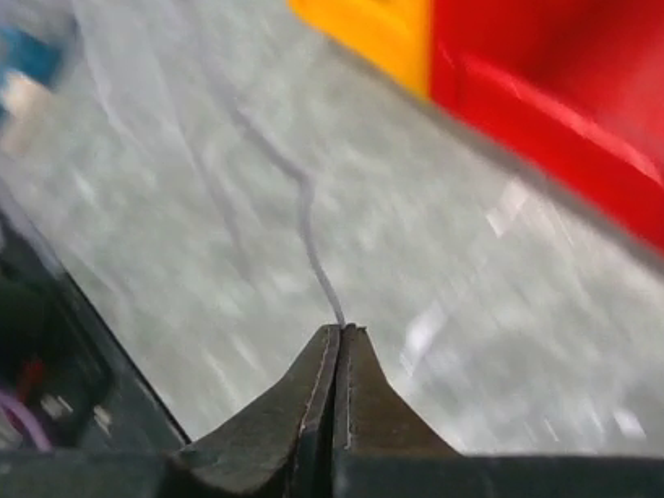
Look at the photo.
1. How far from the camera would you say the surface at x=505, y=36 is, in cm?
about 25 cm
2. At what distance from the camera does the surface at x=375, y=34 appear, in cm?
about 28 cm
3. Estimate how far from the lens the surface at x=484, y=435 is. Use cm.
about 23 cm
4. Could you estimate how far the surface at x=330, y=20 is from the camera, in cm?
about 31 cm
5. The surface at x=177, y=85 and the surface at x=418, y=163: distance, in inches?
about 9 in
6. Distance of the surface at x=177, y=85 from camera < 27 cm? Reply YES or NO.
NO
